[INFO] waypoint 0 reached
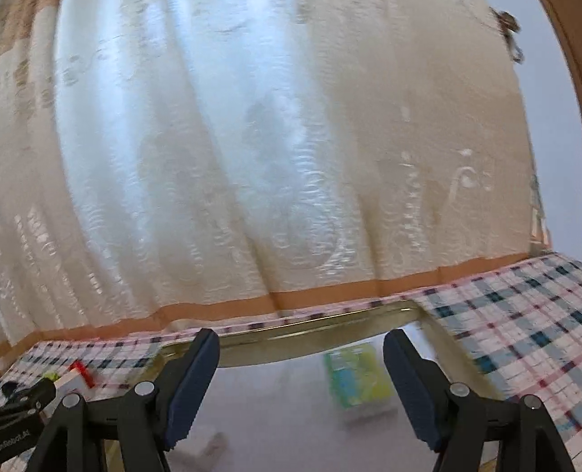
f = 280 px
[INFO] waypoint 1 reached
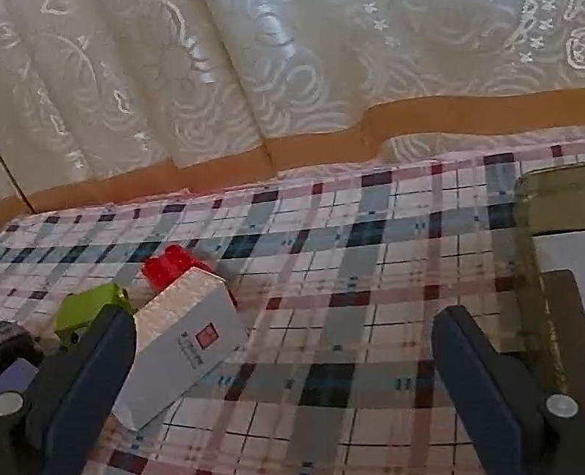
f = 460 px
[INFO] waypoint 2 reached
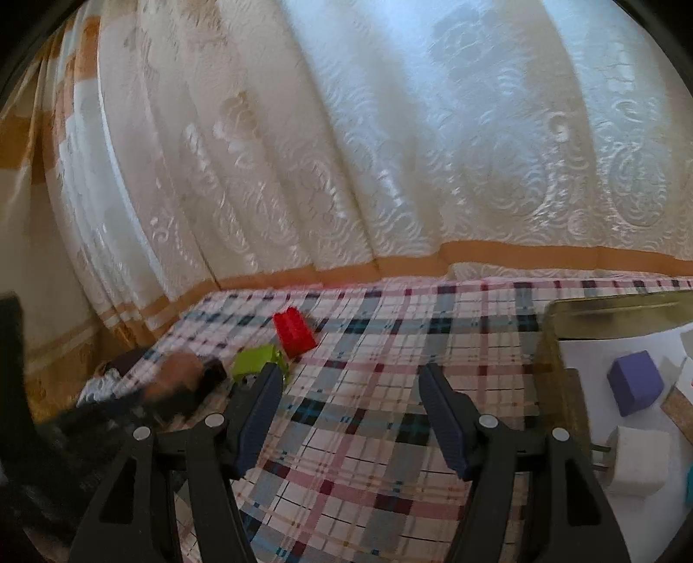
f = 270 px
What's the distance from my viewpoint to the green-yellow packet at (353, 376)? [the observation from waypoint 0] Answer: 0.202 m
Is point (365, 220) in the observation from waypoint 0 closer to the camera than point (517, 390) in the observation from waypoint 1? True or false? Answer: false
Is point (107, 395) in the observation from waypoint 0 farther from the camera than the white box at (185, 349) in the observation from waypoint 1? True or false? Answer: true
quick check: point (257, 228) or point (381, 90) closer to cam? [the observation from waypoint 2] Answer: point (381, 90)
